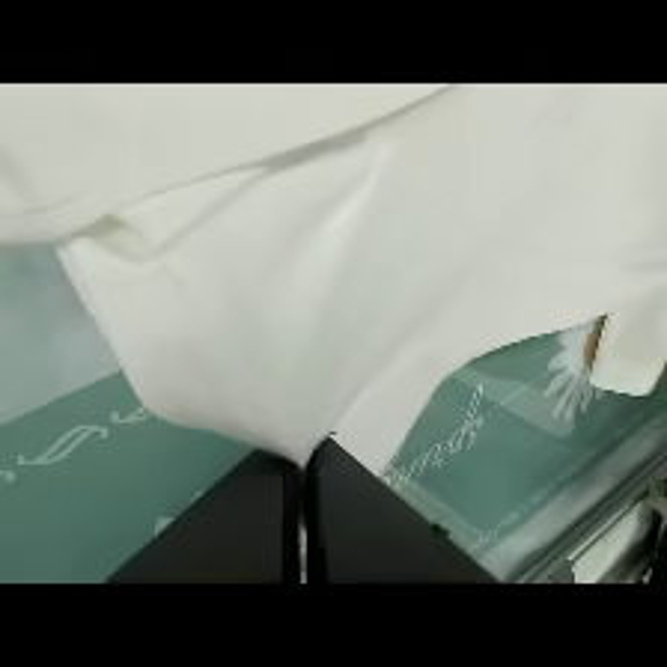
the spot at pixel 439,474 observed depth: 0.419 metres.
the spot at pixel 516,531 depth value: 0.525 metres.
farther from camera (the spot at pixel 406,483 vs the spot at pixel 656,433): The spot at pixel 656,433.
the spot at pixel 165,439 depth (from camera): 0.274 metres.
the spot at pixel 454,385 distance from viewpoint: 0.390 metres.
